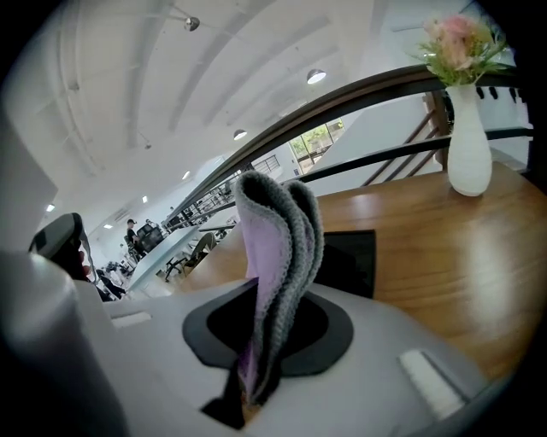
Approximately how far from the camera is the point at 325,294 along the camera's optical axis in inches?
2.87

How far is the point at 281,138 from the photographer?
462 millimetres

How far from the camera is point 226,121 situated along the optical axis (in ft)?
14.490

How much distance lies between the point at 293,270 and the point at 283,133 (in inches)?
20.24

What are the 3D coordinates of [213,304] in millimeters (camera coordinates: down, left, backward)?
(50, 34, -63)

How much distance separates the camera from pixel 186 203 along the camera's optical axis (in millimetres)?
1343

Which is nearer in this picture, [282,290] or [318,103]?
[282,290]

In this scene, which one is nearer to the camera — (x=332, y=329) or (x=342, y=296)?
(x=332, y=329)

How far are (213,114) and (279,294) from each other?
5.831 metres

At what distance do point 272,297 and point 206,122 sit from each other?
595.4 cm

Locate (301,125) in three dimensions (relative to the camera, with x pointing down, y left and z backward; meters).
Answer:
(-0.331, -0.104, -0.405)

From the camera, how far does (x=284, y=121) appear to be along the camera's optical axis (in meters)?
0.415

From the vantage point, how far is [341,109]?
320 millimetres

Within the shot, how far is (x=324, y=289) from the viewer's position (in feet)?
0.258

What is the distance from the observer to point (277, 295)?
0.070 metres

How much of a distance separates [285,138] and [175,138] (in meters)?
5.509

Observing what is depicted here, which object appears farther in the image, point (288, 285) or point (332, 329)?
point (288, 285)
